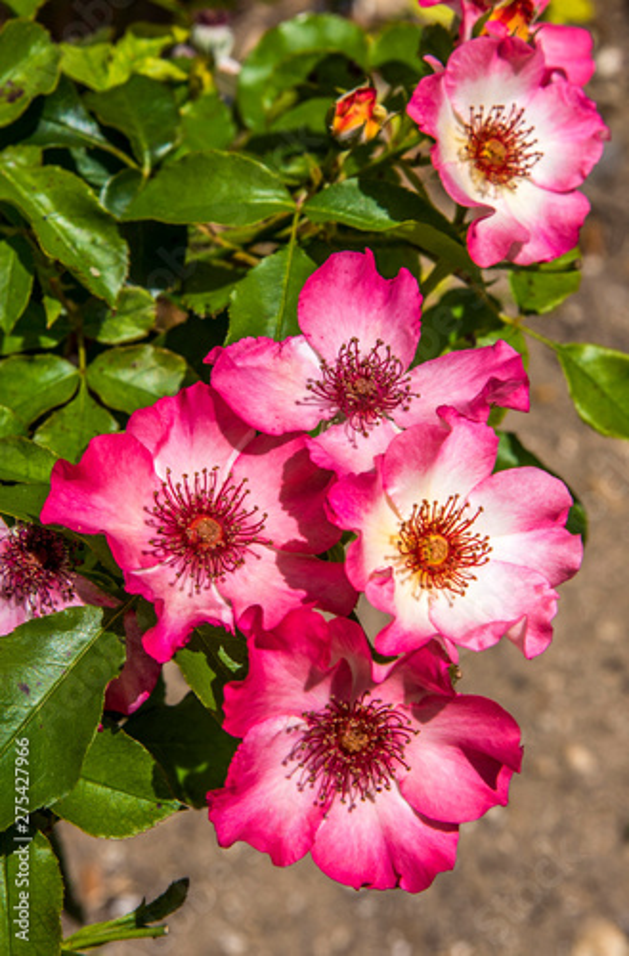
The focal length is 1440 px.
Prompt: Looking at the picture, what's the actual width of the flower center disc seen at (350, 750)? I need it in cm. Reply in plain English.
Response: The flower center disc seen at (350, 750) is approximately 2.8cm in width.

Prompt: Looking at the picture, what's the actual width of the small orange bud seen at (358, 117)? I need it in cm. Reply in plain English.
Response: The small orange bud seen at (358, 117) is approximately 1.1cm in width.

Prompt: Looking at the picture, what's the actual width of the green leaf seen at (211, 192)? I need it in cm. Reply in plain English.
Response: The green leaf seen at (211, 192) is approximately 1.6cm in width.

Prompt: Estimate the distance between the camera and the green leaf seen at (211, 192). I need it in cm. Reply in plain English.
Response: Measured from the camera, the green leaf seen at (211, 192) is 32.3cm away.

Prompt: I'd like the real length of the pink and white flower seen at (360, 368), please. I need it in cm. Reply in plain English.
Response: The length of the pink and white flower seen at (360, 368) is about 6.5cm.

